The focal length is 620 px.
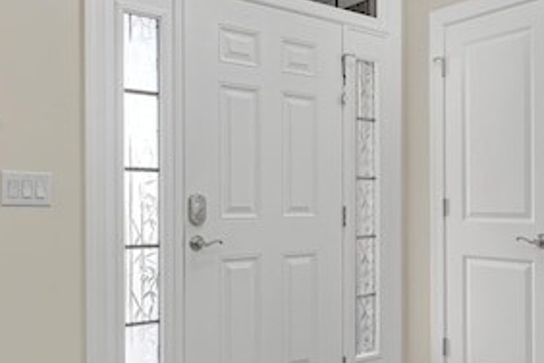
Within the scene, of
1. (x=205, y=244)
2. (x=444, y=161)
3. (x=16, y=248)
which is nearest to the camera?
(x=16, y=248)

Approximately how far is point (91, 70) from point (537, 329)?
2229 millimetres

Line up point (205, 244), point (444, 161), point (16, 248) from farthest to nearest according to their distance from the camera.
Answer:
point (444, 161), point (205, 244), point (16, 248)

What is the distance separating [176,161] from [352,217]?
1.03m

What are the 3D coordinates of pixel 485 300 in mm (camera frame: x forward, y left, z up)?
(3002, -1058, -589)

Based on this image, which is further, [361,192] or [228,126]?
[361,192]

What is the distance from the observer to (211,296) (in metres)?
2.70

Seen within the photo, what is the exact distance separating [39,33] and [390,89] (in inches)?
72.0

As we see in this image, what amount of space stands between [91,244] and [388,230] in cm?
163

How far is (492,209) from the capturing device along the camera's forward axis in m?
2.98

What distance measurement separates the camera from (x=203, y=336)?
2669 mm

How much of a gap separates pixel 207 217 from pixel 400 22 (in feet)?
5.31

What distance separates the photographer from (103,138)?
2.44m

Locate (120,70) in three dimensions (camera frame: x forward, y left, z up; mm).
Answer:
(2512, 598, 437)

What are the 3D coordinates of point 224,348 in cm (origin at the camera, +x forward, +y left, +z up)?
(273, 21, -74)

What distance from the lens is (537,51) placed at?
110 inches

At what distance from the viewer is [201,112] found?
2.71m

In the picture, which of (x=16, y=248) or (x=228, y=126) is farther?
(x=228, y=126)

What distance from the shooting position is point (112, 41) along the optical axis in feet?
8.17

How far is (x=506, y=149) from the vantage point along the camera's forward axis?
292 centimetres

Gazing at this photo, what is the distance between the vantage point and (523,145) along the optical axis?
2847mm

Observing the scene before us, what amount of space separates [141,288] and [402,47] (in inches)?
76.7

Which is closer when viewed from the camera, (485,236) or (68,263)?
(68,263)
